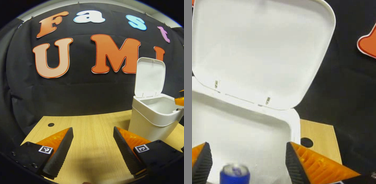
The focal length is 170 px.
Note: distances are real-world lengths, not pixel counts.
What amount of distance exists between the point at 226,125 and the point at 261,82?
13.1cm

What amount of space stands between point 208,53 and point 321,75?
36.1cm

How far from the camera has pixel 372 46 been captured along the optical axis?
0.421 meters

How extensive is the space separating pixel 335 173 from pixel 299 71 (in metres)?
0.170

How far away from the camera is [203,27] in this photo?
20.8cm

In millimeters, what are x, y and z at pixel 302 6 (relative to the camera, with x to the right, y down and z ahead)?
(28, -116, 181)

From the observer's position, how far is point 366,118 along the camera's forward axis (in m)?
0.608

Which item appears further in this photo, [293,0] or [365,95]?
[365,95]

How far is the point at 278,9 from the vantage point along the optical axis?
186mm

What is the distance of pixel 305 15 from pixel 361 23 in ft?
0.933

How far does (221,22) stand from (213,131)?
0.249 metres

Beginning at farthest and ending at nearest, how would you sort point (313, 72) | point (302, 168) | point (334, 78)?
point (334, 78)
point (313, 72)
point (302, 168)

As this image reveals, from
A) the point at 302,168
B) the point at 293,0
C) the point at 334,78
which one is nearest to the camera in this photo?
the point at 302,168

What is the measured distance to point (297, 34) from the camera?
8.09 inches

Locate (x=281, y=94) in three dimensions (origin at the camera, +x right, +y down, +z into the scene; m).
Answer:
(-0.004, 0.004, 0.268)

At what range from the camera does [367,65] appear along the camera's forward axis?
466mm

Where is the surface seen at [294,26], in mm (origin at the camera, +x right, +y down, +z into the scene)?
(17, -93, 199)

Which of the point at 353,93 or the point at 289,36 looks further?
the point at 353,93

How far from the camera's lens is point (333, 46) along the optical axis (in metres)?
0.440

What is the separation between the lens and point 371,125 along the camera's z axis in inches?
24.28

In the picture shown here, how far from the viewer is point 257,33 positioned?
0.210 metres

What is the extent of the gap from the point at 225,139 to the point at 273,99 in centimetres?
16.2

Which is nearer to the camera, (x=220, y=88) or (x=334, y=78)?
(x=220, y=88)
